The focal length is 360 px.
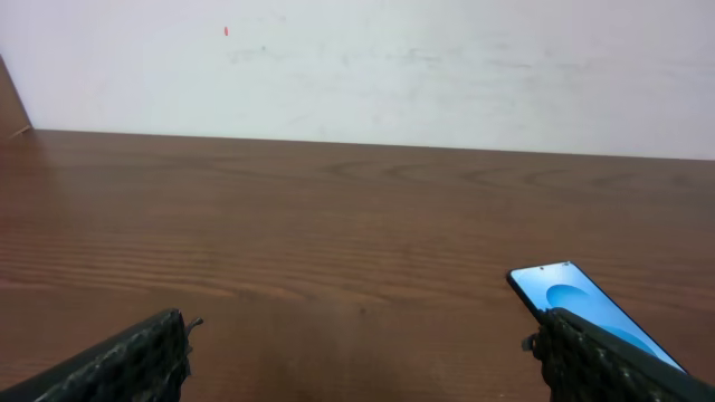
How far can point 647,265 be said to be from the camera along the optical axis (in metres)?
0.38

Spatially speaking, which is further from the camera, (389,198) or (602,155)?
(602,155)

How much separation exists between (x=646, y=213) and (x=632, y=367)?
1.690 ft

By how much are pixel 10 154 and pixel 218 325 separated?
1.579ft

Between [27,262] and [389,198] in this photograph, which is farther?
[389,198]

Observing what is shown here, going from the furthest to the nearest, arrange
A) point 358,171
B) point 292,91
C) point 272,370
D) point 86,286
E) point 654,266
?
point 292,91 > point 358,171 > point 654,266 > point 86,286 > point 272,370

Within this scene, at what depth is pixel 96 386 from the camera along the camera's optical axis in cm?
6.6

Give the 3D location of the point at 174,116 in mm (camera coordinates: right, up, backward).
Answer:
(-303, 139, -590)

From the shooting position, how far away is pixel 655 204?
0.49m

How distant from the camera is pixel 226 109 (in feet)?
1.92

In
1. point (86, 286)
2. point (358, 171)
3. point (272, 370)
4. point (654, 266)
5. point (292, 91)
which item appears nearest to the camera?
point (272, 370)

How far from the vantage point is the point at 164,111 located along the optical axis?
58.5cm

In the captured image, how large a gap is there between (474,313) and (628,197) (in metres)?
0.35

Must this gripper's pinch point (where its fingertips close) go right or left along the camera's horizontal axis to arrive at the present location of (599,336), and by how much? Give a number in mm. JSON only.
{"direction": "right", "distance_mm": 52}

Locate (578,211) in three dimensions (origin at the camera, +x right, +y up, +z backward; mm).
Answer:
(280, -13, -464)

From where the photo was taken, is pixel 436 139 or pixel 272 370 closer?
pixel 272 370

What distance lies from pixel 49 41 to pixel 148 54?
142 mm

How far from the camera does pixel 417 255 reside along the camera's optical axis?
0.37 m

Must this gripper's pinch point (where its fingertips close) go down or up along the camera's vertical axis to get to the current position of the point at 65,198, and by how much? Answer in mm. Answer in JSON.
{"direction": "up", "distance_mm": 38}

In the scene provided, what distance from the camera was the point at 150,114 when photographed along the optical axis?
58.8 centimetres

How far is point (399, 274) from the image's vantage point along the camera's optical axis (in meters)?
0.35

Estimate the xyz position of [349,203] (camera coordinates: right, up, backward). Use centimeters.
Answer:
(-1.4, -0.3, -45.1)

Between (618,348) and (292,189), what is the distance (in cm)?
42.8

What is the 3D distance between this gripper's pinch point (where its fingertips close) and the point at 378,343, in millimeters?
202

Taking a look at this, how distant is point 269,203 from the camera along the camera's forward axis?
0.44 metres

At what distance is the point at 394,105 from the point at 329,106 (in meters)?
0.10

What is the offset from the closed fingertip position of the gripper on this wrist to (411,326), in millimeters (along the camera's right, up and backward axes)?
(43, -69, -201)
